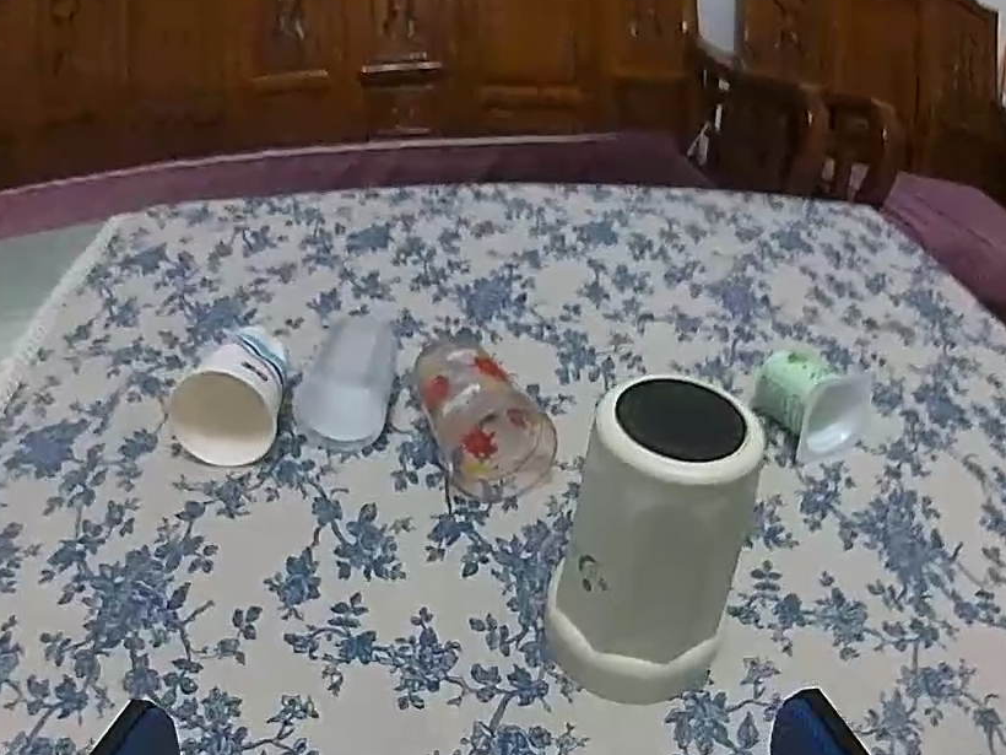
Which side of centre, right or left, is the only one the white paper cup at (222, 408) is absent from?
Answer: right
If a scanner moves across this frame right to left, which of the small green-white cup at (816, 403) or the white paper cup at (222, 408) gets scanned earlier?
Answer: the small green-white cup
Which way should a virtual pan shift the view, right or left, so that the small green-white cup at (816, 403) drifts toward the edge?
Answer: left
